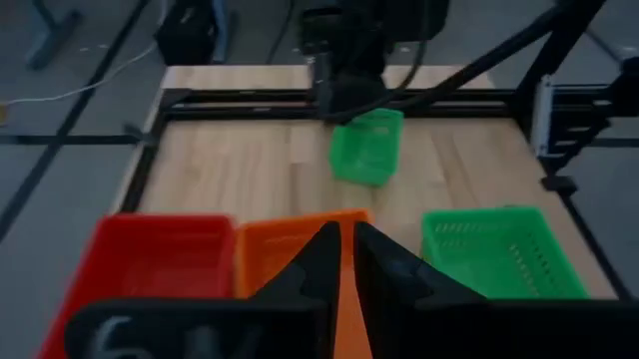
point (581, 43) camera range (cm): 260
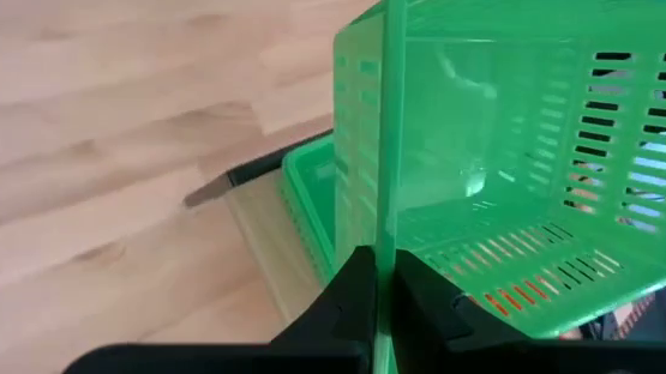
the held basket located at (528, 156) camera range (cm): 23
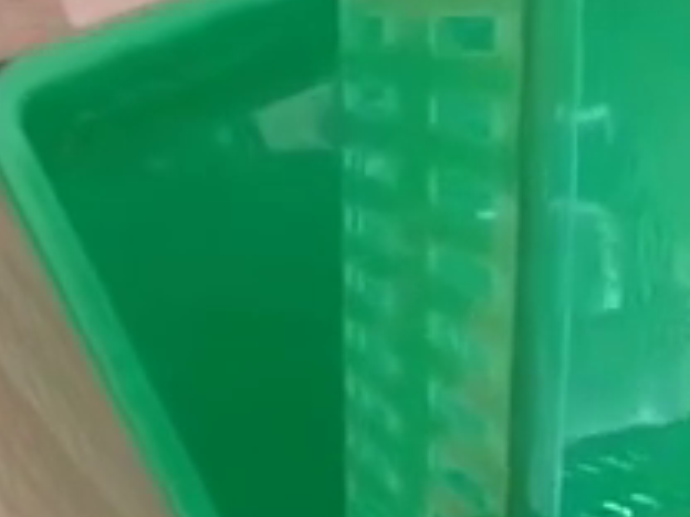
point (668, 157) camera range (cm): 20
